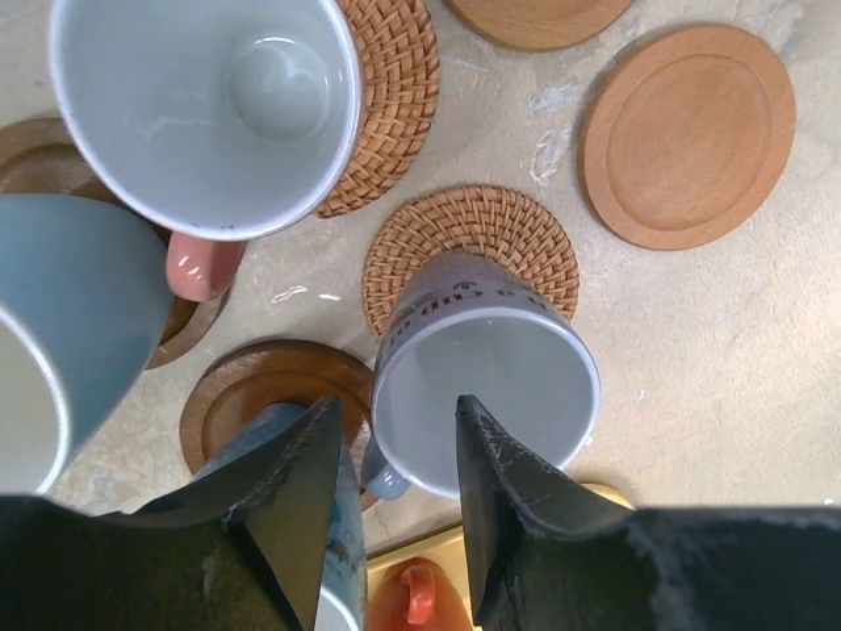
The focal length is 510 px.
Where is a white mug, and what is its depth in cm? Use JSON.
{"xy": [210, 105], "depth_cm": 17.2}
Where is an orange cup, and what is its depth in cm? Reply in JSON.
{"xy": [414, 597], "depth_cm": 24.6}
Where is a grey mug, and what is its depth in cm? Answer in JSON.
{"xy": [486, 381], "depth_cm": 20.1}
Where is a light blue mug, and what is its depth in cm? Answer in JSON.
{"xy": [61, 327], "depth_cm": 12.9}
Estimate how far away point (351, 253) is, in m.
0.23
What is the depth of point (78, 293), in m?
0.14
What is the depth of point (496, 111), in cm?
20.8
